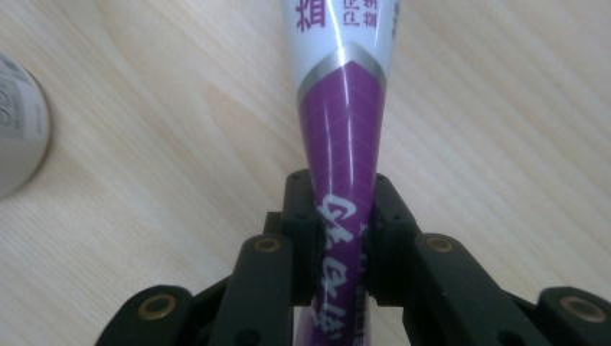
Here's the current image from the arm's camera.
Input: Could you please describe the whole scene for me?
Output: A black two-fingered gripper is holding a purple and white tube-shaped package above a light wood-grain surface. Part of a whitish round object with printing on it can be seen at the left edge.
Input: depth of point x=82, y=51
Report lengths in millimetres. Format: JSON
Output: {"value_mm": 143}
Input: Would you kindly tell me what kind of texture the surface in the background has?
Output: It has a pale wood-grain texture.
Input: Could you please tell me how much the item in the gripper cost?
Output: I'm sorry, but its price can't be told from the photo.
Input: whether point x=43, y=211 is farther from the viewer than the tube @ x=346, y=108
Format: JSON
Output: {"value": true}
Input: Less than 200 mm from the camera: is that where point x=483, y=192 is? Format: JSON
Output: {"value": true}
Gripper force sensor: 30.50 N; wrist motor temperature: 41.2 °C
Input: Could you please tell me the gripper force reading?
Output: 30.50 N
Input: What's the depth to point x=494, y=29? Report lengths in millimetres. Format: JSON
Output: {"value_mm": 151}
